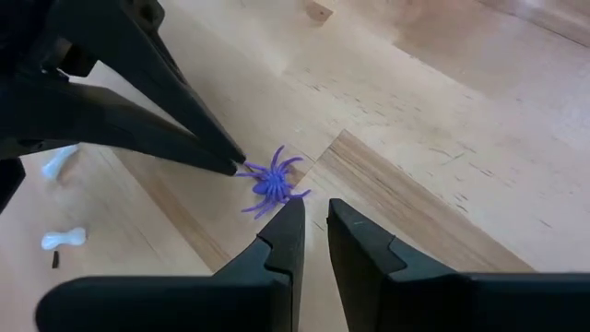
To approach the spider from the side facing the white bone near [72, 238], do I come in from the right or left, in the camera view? left
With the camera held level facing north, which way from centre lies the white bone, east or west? west
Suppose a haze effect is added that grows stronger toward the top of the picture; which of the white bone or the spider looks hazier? the spider
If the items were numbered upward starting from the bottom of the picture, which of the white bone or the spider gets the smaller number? the white bone
